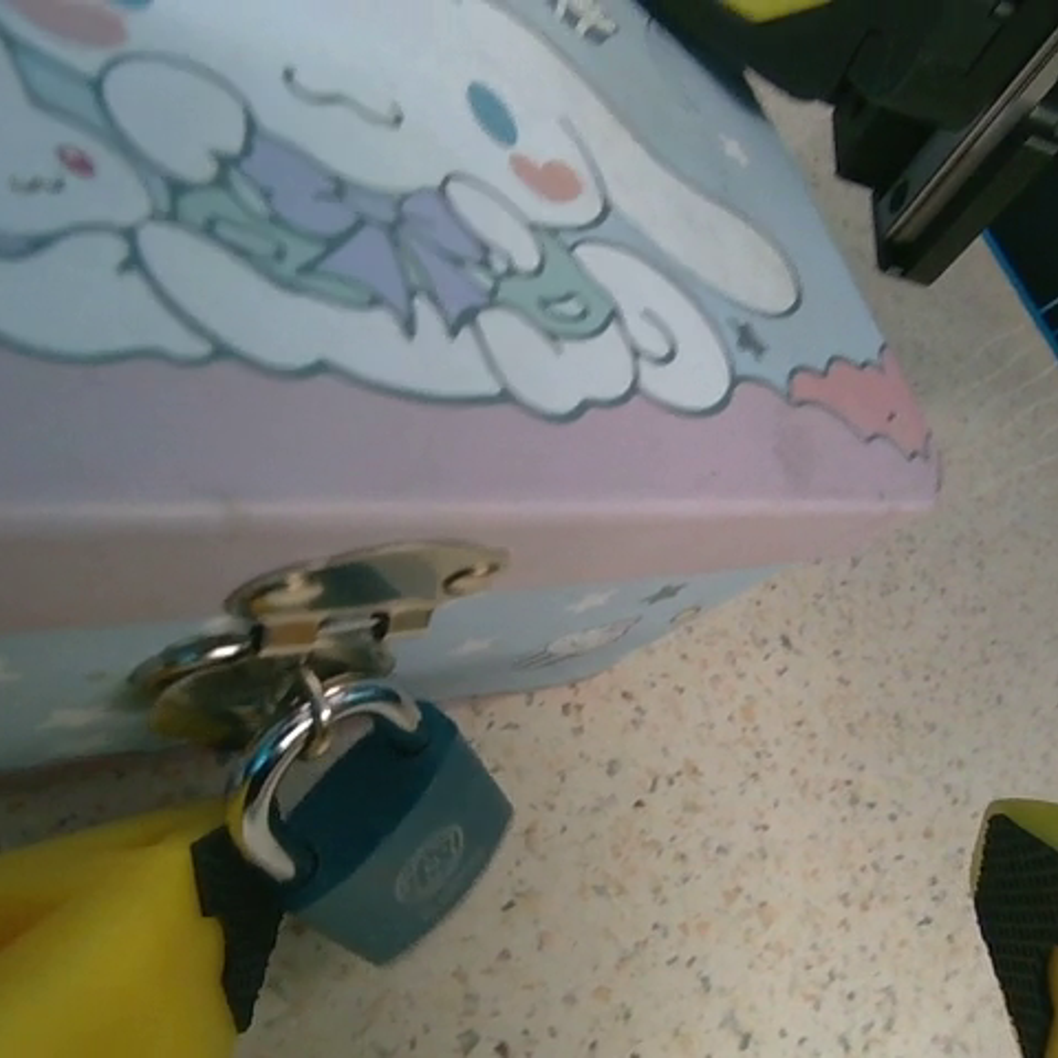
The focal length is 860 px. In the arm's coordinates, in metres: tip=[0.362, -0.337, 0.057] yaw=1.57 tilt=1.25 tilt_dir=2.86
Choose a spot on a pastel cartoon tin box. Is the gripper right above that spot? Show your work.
Pastel cartoon tin box: at (461, 461)
Spot straight below the gripper: (425, 920)
Error right in the picture: about -0.039 m, after correcting for the viewing angle (in raw pixels, the point is right of the landing spot)
Error up in the picture: about 0.013 m
Picture right, in the arm's axes = (cos(yaw), sin(yaw)) = (cos(1.57), sin(1.57)) = (0.001, 1.000)
Picture up, in the arm's axes = (-sin(yaw), cos(yaw)) = (-1.000, 0.001)
Move = error right * picture right + error up * picture up = -0.039 * (0.001, 1.000) + 0.013 * (-1.000, 0.001) = (-0.013, -0.039) m
New position = tip + move = (0.362, -0.337) + (-0.013, -0.039) = (0.349, -0.376) m
Distance to move = sqrt((-0.013)^2 + (-0.039)^2) = 0.041 m
Lined up (within 0.02 m)? 0.041 >= 0.02, so no
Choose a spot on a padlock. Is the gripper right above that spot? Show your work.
Padlock: at (375, 836)
Spot straight below the gripper: (425, 920)
Error right in the picture: about -0.024 m
Error up in the picture: about -0.002 m
Picture right, in the arm's axes = (cos(yaw), sin(yaw)) = (cos(1.57), sin(1.57)) = (0.001, 1.000)
Picture up, in the arm's axes = (-sin(yaw), cos(yaw)) = (-1.000, 0.001)
Move = error right * picture right + error up * picture up = -0.024 * (0.001, 1.000) + (-0.002) * (-1.000, 0.001) = (0.002, -0.024) m
New position = tip + move = (0.362, -0.337) + (0.002, -0.024) = (0.364, -0.361) m
Distance to move = sqrt(0.002^2 + (-0.024)^2) = 0.024 m
Lined up (within 0.02 m)? 0.024 >= 0.02, so no
